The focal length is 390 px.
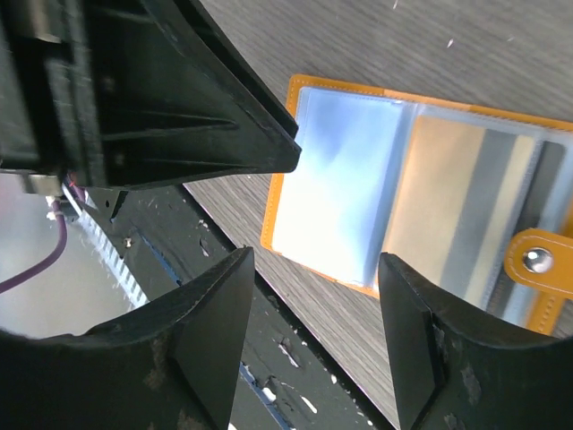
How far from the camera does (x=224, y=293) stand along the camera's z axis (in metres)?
0.111

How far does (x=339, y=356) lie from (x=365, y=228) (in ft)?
0.272

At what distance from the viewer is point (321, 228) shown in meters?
0.210

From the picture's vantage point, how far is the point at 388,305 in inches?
4.90

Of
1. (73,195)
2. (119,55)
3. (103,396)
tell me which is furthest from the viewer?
(73,195)

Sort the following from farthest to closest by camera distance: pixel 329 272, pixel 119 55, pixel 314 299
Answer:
1. pixel 314 299
2. pixel 329 272
3. pixel 119 55

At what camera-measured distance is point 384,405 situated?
0.209 metres

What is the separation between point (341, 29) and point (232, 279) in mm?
149

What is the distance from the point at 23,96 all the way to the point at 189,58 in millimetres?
47

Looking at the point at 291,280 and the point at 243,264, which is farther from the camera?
the point at 291,280

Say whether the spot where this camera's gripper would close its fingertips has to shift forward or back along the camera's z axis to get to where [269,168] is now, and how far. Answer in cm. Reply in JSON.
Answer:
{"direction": "forward", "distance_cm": 2.3}

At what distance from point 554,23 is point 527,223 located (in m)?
0.079

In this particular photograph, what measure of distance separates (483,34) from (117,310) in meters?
0.368

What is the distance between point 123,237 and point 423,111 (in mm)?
285

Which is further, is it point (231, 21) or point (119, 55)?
point (231, 21)

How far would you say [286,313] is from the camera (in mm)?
250

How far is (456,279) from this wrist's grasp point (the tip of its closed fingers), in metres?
0.062

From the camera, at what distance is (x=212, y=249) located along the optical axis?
28.7 centimetres

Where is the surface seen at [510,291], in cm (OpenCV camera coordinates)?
(9.3, 3.2, 15.2)

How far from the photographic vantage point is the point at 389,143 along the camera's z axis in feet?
0.590

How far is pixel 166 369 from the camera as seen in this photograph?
7.1 cm

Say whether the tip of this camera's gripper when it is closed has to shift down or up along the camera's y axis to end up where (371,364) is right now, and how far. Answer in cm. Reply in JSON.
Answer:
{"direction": "down", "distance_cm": 6.6}

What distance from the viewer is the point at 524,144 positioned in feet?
0.427

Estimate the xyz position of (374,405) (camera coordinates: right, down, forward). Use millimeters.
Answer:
(50, 108, 215)

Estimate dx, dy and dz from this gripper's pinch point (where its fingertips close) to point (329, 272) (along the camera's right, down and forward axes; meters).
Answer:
(0.014, 0.014, 0.060)

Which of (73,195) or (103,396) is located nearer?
(103,396)

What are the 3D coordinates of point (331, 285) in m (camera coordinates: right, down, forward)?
(0.027, 0.041, 0.223)
